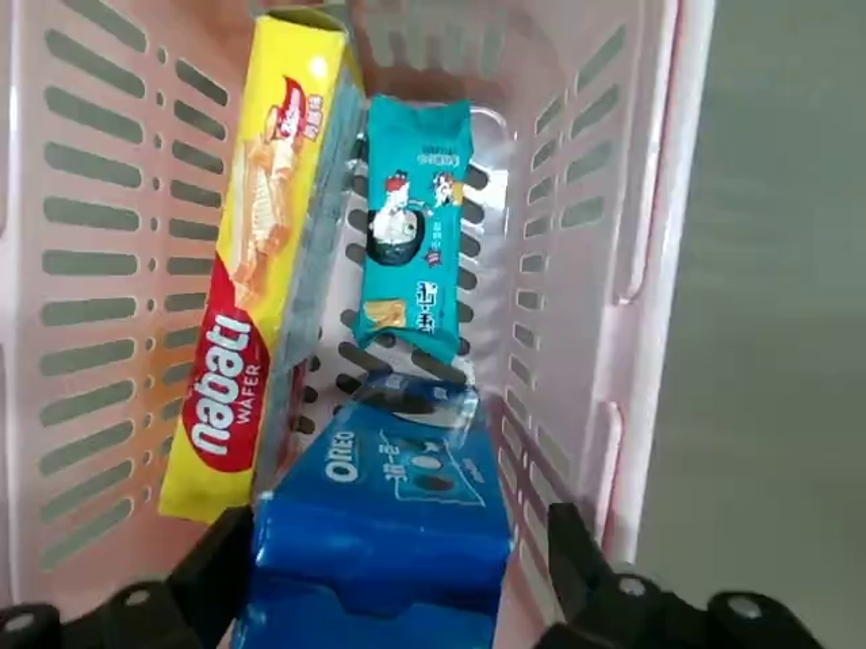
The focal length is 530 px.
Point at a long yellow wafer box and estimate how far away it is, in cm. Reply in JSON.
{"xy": [302, 108], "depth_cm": 18.8}
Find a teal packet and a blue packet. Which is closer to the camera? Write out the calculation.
Teal packet: pixel (420, 145), depth ≈ 24.8 cm
Blue packet: pixel (383, 541), depth ≈ 12.1 cm
Depths: 12.1 < 24.8
Closer: blue packet
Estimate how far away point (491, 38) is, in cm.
22.2
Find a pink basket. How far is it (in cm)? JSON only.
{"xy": [125, 88], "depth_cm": 18.9}
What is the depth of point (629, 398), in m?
0.143
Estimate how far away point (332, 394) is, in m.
0.297
